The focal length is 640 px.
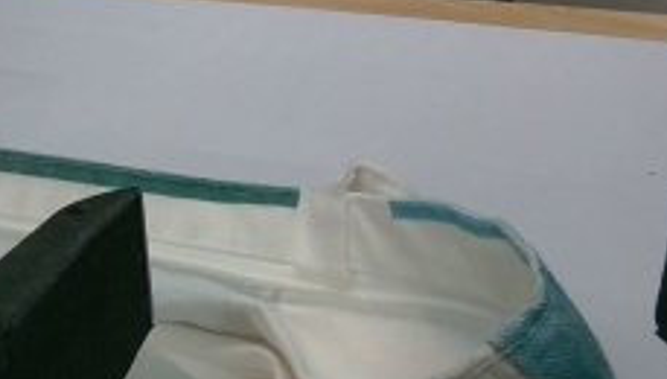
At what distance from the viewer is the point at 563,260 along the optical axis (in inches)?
10.59

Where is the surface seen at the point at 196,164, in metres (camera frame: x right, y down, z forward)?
(-0.074, -0.014, 0.343)

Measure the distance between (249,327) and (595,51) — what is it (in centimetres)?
32.5

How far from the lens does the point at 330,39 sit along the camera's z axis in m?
0.46

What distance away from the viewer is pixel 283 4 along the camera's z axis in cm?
55.2

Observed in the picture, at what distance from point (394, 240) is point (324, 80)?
24.0 centimetres

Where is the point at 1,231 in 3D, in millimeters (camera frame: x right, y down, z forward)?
(-124, 16, 239)

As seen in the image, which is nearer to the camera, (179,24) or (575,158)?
(575,158)

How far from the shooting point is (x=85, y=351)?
0.08 metres

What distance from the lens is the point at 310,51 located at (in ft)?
1.45

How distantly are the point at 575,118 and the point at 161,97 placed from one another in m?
0.25

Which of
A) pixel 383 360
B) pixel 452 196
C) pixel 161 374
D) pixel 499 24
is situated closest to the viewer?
pixel 383 360

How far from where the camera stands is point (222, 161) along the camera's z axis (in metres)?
0.34

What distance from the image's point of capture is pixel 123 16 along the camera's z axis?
1.699 ft

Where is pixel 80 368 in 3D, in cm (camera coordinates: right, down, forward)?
(-3.1, 2.2, 7.8)

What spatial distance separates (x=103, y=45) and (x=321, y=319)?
36.0 cm

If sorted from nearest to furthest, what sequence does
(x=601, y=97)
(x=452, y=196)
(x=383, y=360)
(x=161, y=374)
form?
(x=383, y=360), (x=161, y=374), (x=452, y=196), (x=601, y=97)

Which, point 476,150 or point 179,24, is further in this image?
point 179,24

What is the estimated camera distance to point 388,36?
451 millimetres

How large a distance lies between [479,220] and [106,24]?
43.7 cm

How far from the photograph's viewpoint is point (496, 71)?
0.40 metres

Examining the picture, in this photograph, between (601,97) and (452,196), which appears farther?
(601,97)

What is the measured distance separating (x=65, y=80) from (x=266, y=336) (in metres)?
0.32
